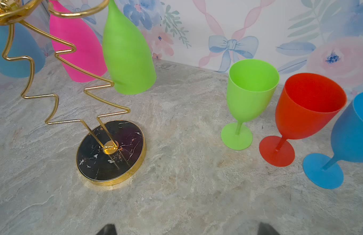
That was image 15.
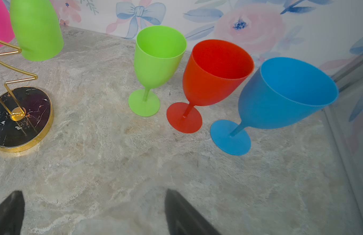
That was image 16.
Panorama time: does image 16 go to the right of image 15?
Yes
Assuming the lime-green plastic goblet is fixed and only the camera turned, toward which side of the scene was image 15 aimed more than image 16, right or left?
Left
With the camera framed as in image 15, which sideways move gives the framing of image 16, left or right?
Right
